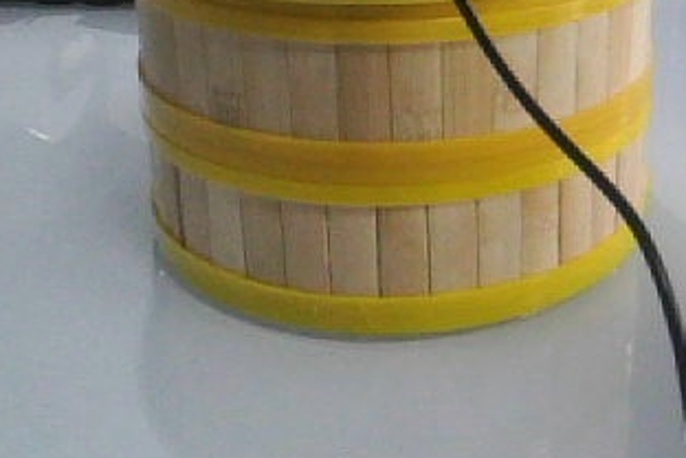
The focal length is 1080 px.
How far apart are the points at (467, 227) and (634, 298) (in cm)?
8.4
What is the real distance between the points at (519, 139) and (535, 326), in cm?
7.7
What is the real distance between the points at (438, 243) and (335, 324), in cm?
5.1
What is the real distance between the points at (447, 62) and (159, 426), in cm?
15.5
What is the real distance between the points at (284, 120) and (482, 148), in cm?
7.0
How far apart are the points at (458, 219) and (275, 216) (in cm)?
6.6
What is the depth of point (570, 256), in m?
0.416
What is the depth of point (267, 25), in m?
0.364
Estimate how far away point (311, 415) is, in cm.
36.6
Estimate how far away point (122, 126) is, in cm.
58.4
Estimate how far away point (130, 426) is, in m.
0.361
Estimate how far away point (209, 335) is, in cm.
40.9
